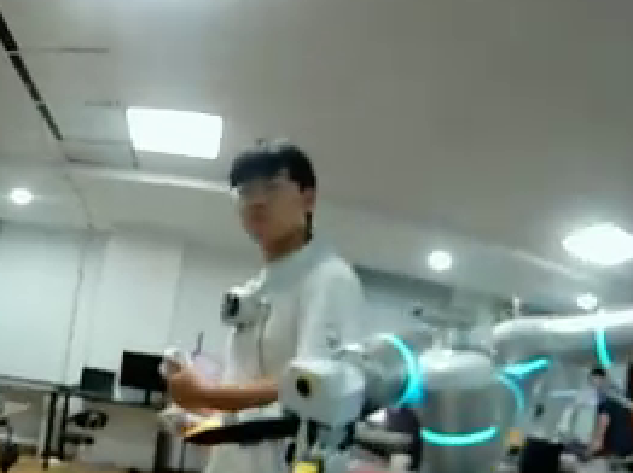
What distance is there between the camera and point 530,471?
8.122 ft

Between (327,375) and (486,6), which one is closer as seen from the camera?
(327,375)

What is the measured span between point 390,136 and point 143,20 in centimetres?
161.6

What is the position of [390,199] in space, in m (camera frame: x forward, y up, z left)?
(4.156, 0.318, -0.601)

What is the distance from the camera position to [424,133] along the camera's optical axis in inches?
121.12

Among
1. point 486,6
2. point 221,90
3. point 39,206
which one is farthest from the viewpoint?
point 39,206

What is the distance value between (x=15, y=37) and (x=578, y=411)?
18.551 feet

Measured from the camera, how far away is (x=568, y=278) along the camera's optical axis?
16.184ft

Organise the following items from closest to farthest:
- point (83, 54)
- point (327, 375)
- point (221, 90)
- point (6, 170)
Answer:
point (327, 375) → point (83, 54) → point (221, 90) → point (6, 170)

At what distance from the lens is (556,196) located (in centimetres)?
353.4

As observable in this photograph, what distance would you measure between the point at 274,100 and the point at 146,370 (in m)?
2.79

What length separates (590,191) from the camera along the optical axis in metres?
3.32

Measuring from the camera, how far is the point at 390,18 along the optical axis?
2110 mm

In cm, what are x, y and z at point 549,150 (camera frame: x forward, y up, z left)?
(296.2, 60.5, -146.1)

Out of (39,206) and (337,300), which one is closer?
(337,300)

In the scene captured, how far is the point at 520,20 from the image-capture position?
195.8 cm

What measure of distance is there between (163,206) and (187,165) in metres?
0.74

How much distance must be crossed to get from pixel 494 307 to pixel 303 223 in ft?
15.95

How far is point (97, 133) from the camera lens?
331.4 cm

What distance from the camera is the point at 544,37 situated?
2016 millimetres

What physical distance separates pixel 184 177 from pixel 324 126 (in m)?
1.41

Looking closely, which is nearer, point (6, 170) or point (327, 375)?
point (327, 375)

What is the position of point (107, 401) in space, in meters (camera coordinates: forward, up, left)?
(3.842, -1.351, 1.735)
